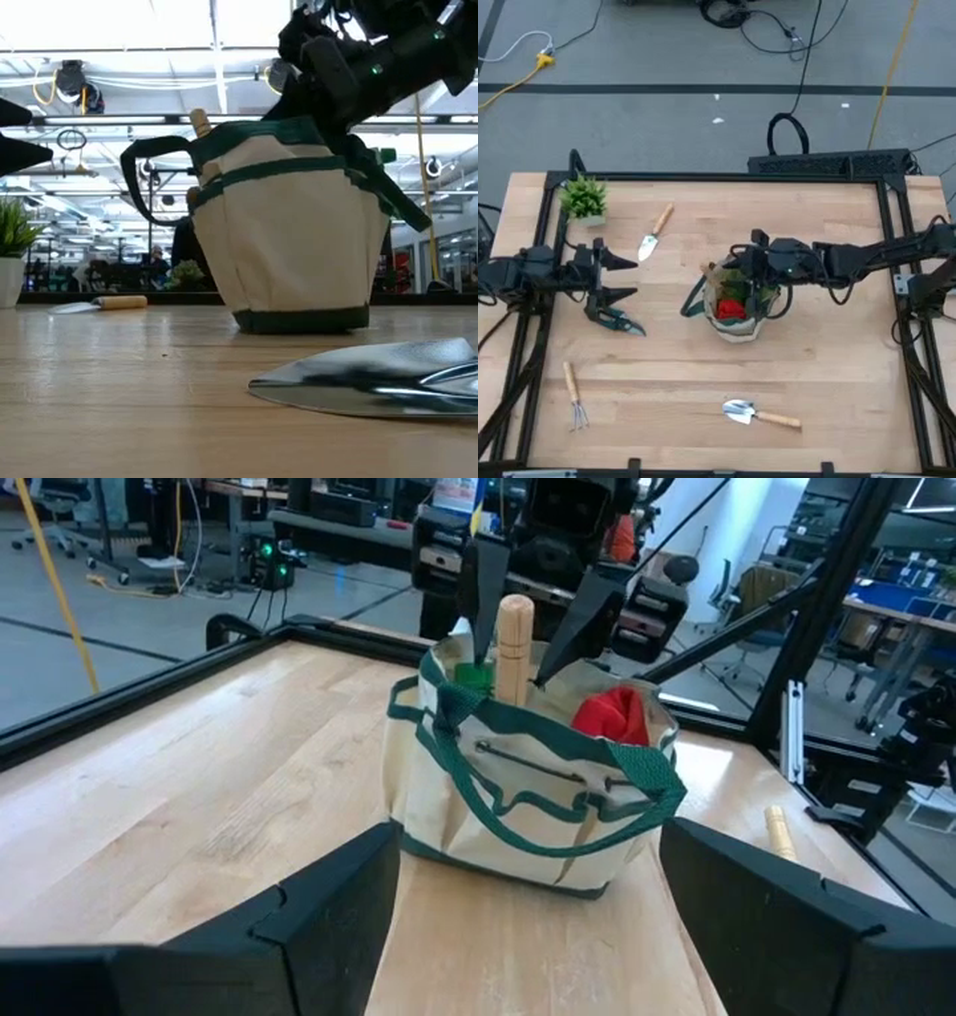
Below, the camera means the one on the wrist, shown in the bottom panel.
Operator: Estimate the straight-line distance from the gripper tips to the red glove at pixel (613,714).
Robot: 203mm
